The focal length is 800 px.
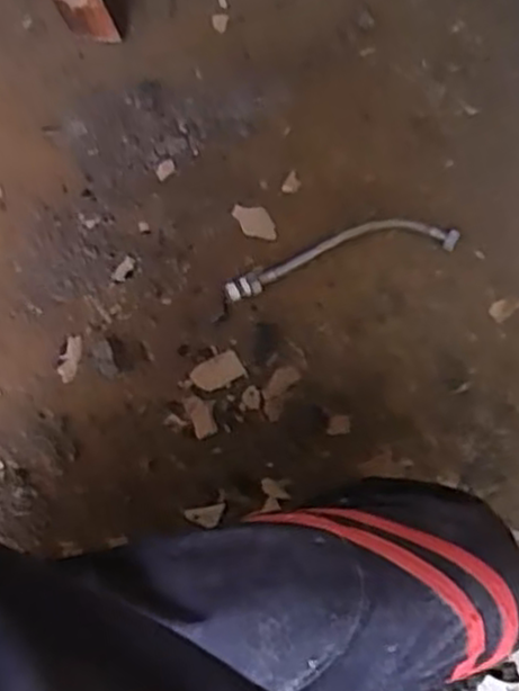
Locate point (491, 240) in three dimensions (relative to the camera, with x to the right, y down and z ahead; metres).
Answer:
(0.237, -0.108, 0.820)

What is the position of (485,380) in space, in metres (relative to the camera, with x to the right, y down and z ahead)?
(0.222, 0.034, 0.789)

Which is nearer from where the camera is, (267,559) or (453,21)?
(267,559)

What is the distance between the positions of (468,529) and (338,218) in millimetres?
392

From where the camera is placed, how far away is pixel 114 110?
85.6 centimetres

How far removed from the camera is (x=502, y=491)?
757mm

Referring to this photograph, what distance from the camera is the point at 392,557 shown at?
0.508 meters

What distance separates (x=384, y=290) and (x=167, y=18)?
38.4 cm

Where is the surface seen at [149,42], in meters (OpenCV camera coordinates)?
(-0.121, -0.332, 0.868)

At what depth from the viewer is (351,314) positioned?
31.71 inches

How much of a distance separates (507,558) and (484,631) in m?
0.048

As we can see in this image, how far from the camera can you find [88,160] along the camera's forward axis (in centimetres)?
84.3

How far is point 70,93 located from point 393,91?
353 mm

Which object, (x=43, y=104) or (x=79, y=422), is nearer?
(x=79, y=422)

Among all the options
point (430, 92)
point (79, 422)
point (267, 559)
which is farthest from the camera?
point (430, 92)

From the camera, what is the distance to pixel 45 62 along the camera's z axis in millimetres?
877

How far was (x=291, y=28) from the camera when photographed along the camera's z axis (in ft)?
2.889

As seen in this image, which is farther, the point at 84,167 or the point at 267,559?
the point at 84,167

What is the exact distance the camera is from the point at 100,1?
81.6cm

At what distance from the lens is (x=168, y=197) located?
83.3 cm

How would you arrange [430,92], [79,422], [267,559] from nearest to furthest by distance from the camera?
1. [267,559]
2. [79,422]
3. [430,92]

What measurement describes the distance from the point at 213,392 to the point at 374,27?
1.451ft

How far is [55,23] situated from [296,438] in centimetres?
52.2
